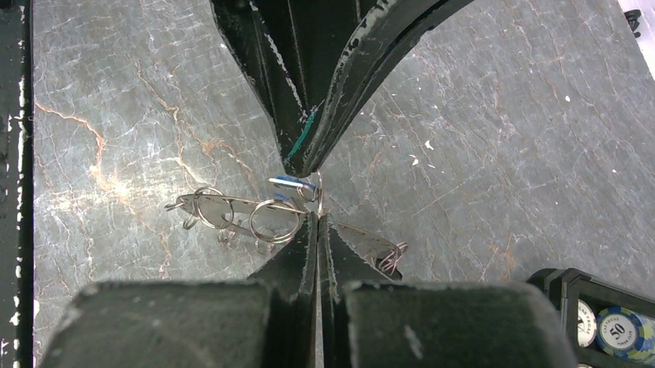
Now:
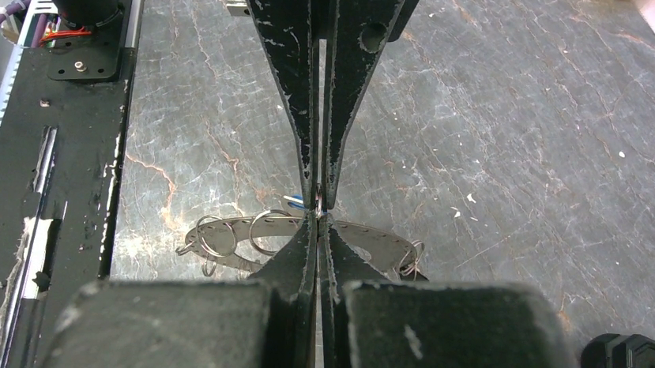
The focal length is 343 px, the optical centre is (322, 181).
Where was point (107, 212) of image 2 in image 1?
[20, 174]
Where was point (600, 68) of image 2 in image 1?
[554, 9]
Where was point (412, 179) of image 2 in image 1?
[370, 126]
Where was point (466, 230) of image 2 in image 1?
[424, 178]
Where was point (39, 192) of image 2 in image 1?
out of view
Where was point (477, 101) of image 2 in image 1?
[437, 42]
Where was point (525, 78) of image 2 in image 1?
[484, 17]
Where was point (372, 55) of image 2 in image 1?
moved
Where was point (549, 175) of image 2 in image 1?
[503, 120]
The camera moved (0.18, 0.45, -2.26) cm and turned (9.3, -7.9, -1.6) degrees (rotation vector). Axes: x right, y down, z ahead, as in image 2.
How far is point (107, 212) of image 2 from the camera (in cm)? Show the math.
Same point in image 1: (20, 174)
Lens distortion: small
Without the rotation = (20, 174) rotated by (-9.3, 7.9, 1.6) degrees = (93, 221)
Shift in x = 93 − 107 = -14 px
Pixels from centre = 93 − 322 = -229 px
Depth = (focal length × move right − pixels from centre × move ahead) ÷ shift = (343 × 0.18 − (-229) × (-2.26)) ÷ (-14) = (61.74 − 517.54) ÷ (-14) = -455.8 ÷ (-14) = 32.6 cm
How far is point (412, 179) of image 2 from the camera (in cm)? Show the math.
Same point in image 1: (370, 126)
Lens distortion: small
Without the rotation = (370, 126) rotated by (-9.3, 7.9, 1.6) degrees = (419, 183)
Shift in x = 419 − 412 = 7 px, too small to triangulate
Depth ≈ 35.8 cm
